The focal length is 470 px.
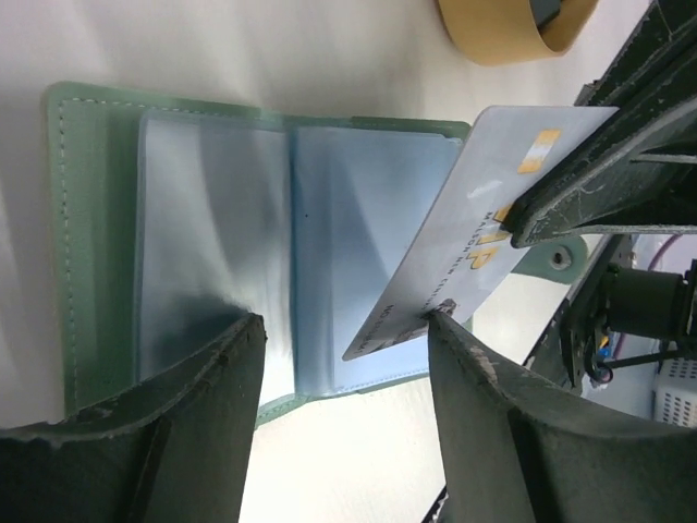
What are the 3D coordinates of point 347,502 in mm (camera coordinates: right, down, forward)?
(0, 106, 206)

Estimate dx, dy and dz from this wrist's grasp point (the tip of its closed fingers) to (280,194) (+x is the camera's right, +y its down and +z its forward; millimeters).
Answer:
(-20, -40, 1)

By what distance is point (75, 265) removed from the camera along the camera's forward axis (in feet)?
0.38

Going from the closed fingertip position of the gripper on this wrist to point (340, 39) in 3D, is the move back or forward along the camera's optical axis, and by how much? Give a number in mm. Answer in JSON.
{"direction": "forward", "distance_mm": 24}

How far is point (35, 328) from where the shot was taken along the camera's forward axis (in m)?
0.11

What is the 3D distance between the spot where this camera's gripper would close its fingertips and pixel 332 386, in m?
0.03

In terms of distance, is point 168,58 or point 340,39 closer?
point 168,58

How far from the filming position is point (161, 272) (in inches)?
4.78

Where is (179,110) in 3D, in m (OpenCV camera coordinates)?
(-0.047, -0.042, 0.130)

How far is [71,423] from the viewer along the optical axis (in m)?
0.07

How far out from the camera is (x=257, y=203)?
0.467ft

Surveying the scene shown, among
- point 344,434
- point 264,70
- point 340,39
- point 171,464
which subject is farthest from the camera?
point 344,434

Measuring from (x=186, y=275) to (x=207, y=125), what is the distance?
41 millimetres

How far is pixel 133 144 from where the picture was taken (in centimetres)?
12.2

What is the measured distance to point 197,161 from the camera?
0.12 metres

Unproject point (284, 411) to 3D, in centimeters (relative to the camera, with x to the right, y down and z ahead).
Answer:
(-2.3, 5.4, 17.1)

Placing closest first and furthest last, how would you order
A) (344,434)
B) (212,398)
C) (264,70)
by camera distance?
(212,398) → (264,70) → (344,434)

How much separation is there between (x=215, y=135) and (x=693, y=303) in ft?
1.36

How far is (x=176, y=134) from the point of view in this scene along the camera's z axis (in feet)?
0.40

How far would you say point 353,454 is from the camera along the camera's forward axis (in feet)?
0.67

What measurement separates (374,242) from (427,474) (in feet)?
0.51

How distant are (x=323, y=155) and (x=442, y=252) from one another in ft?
0.19

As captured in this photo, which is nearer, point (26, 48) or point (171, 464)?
point (171, 464)

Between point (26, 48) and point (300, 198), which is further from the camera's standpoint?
point (300, 198)

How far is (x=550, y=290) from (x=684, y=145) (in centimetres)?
25.3

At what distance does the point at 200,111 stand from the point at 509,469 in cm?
11.8

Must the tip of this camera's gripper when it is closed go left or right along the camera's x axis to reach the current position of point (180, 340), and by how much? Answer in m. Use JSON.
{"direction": "left", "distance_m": 0.044}
